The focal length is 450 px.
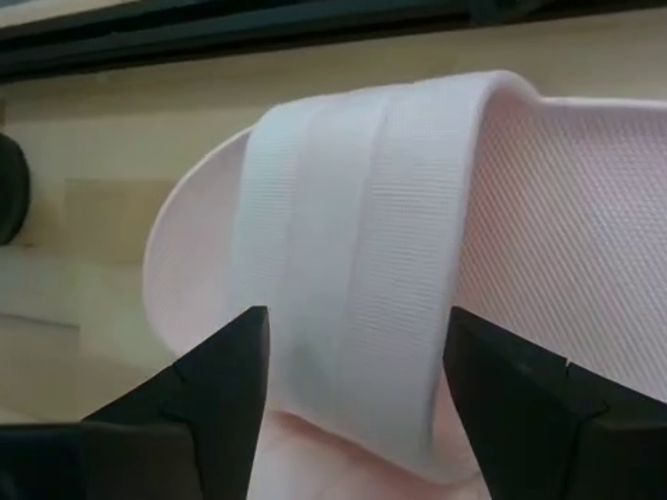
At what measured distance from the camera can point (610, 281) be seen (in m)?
0.13

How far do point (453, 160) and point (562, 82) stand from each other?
0.217 feet

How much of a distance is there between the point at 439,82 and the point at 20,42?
22.5 centimetres

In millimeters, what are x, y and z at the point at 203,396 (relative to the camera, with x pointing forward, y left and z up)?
(63, 18, -20)

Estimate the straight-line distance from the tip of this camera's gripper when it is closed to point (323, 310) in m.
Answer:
0.01

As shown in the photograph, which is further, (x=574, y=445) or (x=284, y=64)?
(x=284, y=64)

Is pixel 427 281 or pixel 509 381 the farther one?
pixel 427 281

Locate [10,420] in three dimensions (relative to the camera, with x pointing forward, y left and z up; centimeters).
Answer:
(25.2, 18.5, -9.8)

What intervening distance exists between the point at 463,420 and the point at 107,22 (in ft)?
0.71

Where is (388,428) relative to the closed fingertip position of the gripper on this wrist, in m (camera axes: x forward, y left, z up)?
(0.006, -0.006, -0.027)

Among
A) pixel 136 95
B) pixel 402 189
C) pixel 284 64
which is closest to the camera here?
pixel 402 189

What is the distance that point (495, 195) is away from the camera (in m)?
0.13

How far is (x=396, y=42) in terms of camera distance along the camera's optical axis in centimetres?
16.2

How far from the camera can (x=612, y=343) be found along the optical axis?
0.13m

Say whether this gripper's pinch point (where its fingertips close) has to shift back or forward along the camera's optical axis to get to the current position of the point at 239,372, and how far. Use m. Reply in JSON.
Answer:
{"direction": "back", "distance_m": 0.034}

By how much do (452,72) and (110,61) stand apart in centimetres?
16.1

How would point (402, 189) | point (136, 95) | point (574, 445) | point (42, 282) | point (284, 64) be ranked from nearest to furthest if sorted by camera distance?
point (574, 445)
point (402, 189)
point (284, 64)
point (136, 95)
point (42, 282)

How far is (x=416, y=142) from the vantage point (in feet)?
0.36

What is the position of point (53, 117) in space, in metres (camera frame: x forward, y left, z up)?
(0.234, 0.148, 0.070)

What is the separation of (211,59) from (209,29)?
1.5cm

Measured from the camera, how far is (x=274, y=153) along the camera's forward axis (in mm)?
128

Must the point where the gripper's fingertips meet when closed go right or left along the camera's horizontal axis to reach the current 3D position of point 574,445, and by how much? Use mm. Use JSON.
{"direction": "right", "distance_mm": 25}

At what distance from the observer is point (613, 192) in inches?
5.10

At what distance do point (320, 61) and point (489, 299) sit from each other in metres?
0.11

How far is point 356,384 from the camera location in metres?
0.12

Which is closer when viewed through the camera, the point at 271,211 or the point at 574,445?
the point at 574,445

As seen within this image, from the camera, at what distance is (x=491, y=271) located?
0.452 feet
